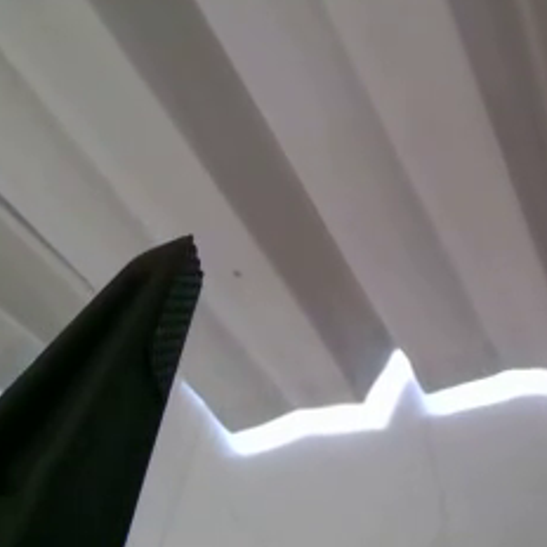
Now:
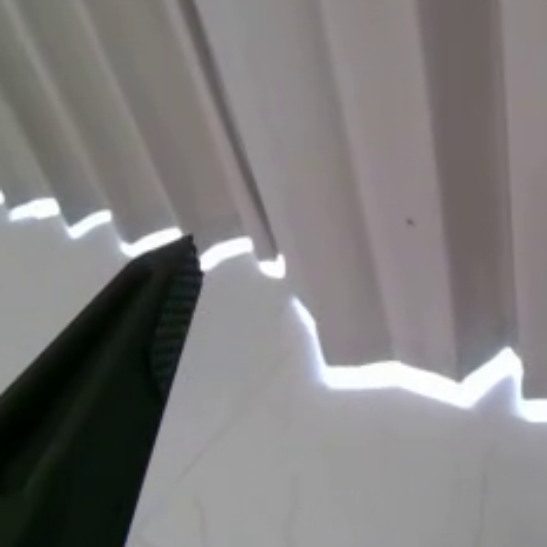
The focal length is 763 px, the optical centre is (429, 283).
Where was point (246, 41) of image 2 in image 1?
[11, 147]
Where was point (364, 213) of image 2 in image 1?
hidden
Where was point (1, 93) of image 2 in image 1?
out of view
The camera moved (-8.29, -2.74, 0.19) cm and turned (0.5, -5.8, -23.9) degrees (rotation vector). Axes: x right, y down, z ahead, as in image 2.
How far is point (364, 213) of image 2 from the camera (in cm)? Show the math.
In image 1: hidden, so can't triangulate
Depth by eye ≈ 116.1 cm
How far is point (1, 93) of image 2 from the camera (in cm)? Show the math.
In image 1: out of view, so can't triangulate
Depth by eye ≈ 152.8 cm
